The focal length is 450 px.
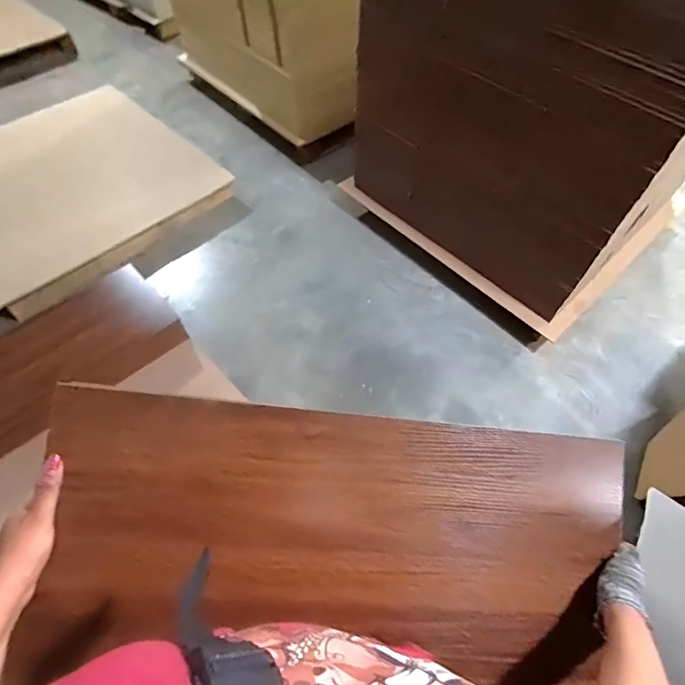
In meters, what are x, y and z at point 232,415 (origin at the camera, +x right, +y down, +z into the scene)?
(-0.127, 0.085, 0.528)

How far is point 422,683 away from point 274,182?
230.3cm

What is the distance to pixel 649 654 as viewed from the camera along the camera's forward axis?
0.445m

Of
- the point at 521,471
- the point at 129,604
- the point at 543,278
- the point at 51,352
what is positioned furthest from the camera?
the point at 543,278

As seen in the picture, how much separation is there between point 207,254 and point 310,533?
5.830ft

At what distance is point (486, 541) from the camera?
1.885ft

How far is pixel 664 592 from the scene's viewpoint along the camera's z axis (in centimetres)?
116.1

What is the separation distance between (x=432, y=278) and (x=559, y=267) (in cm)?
54.4

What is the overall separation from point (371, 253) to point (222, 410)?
5.360 feet

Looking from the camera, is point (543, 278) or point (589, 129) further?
point (543, 278)

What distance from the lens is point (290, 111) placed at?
2313 mm

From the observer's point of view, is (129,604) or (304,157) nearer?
(129,604)

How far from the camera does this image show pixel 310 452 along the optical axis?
0.546 m

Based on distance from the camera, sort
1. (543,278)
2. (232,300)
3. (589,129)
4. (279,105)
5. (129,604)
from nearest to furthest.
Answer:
(129,604) < (589,129) < (543,278) < (232,300) < (279,105)

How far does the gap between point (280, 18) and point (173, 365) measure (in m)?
1.550

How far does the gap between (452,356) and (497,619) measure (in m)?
1.248

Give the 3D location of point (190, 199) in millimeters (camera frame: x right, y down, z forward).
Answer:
(-787, -740, 2382)

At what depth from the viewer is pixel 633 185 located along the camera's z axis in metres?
1.233

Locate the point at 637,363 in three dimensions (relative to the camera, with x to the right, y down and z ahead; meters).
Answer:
(1.199, 0.086, 1.803)

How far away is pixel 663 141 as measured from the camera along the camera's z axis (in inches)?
44.17

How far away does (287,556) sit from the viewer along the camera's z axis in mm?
540

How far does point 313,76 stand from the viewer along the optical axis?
86.75 inches

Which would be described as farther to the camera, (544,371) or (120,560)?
(544,371)
